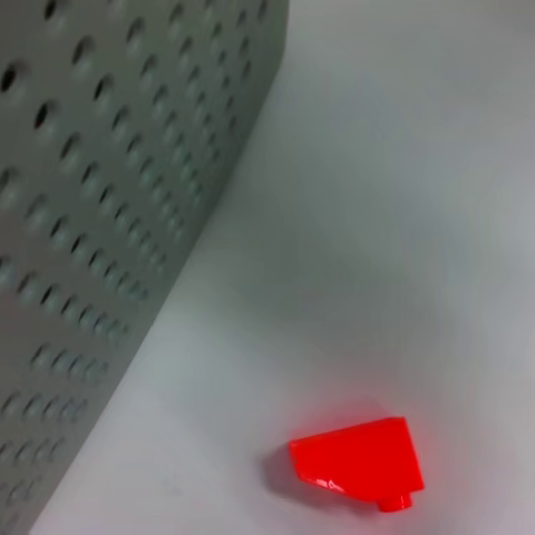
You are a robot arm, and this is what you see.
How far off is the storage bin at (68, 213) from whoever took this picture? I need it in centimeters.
10.8 cm
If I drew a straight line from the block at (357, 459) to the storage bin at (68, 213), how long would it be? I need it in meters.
0.110 m
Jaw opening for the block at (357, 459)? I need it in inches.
0.8 in
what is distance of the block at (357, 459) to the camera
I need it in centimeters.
17.9 cm
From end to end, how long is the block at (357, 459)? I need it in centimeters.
2.9 cm
